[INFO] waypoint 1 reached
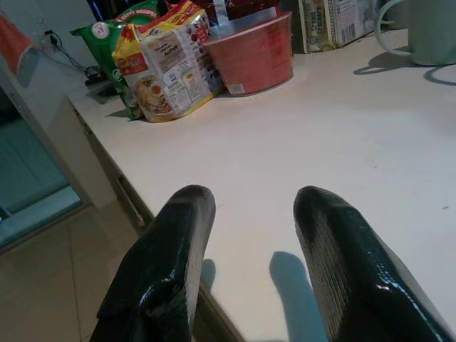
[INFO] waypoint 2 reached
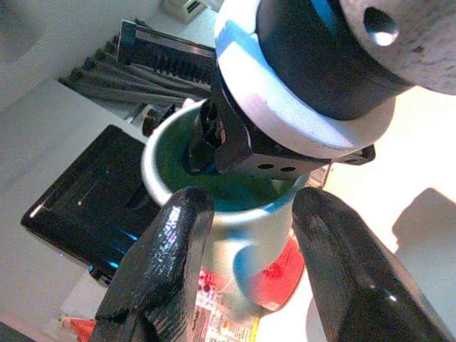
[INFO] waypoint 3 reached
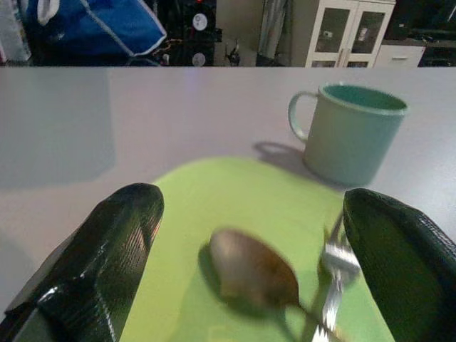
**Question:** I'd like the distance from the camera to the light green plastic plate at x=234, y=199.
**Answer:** 23.7 cm.

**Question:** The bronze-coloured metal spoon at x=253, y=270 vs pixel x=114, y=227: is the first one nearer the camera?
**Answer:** No.

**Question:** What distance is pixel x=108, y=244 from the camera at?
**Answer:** 6.4 cm.

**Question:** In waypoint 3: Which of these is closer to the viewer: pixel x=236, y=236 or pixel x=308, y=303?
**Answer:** Pixel x=308, y=303.

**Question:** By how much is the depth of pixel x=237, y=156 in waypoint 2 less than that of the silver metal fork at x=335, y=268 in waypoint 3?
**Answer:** 8.6 cm.

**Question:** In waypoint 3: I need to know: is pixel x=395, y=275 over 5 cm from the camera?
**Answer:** Yes.

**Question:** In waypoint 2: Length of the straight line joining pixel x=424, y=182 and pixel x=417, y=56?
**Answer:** 22.5 cm.

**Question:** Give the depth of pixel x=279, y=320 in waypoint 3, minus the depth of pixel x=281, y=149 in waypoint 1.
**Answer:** -9.8 cm.

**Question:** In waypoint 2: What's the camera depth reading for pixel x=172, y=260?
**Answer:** 6.2 cm.

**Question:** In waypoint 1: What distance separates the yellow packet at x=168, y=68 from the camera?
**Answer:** 41.4 cm.

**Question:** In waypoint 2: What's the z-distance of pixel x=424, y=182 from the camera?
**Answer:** 25.1 cm.

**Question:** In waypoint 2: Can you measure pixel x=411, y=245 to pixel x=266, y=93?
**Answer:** 21.1 cm.

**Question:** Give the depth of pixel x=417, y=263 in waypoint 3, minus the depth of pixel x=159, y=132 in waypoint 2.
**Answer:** -10.3 cm.

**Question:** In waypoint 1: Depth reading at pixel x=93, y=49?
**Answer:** 46.9 cm.

